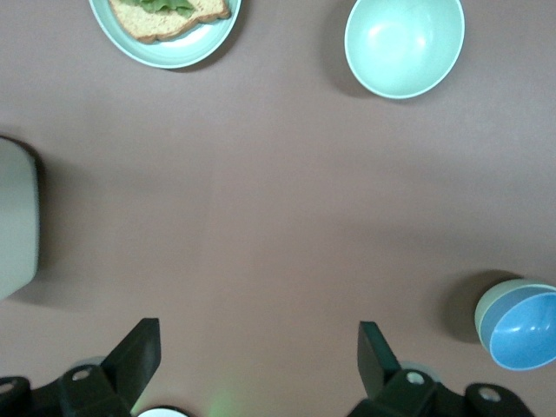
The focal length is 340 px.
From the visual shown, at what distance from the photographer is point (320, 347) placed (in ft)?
1.908

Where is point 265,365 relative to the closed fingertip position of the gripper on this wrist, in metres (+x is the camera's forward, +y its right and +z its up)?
(0.436, -0.017, -0.212)

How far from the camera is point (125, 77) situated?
18.58 inches

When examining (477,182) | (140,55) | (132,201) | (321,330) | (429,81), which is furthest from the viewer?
(321,330)

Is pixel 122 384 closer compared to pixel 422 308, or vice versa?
pixel 122 384

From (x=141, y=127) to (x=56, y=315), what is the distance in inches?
15.13

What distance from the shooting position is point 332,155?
484mm

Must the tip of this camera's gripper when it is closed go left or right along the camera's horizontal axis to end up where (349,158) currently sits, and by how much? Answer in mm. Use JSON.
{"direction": "right", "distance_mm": 109}

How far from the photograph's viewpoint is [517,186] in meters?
0.480

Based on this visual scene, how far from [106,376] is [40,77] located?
531mm

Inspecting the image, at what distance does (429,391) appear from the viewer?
0.098m

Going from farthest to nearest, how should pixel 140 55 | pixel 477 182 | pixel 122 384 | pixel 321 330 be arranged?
pixel 321 330, pixel 477 182, pixel 140 55, pixel 122 384

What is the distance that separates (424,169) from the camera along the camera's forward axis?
48.2cm

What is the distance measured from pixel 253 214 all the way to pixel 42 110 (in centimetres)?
34.7

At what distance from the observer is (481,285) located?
1.737ft

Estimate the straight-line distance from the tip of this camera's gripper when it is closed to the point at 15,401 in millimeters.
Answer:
95

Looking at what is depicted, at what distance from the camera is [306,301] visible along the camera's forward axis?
0.556m

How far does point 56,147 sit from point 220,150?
25.4cm

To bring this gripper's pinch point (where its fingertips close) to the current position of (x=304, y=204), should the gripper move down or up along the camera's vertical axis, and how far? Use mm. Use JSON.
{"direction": "up", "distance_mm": 74}

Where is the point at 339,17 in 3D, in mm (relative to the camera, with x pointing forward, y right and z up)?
(433, 76, 252)

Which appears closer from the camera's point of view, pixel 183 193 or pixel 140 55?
pixel 140 55

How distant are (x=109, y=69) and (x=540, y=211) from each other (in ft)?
2.147

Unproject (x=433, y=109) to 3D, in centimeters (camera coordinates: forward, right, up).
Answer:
(45.7, 20.9, 14.1)

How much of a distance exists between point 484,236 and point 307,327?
313 millimetres

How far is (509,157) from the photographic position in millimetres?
469

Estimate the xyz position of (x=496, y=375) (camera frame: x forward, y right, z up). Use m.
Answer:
(0.577, 0.373, -0.283)

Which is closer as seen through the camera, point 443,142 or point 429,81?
point 429,81
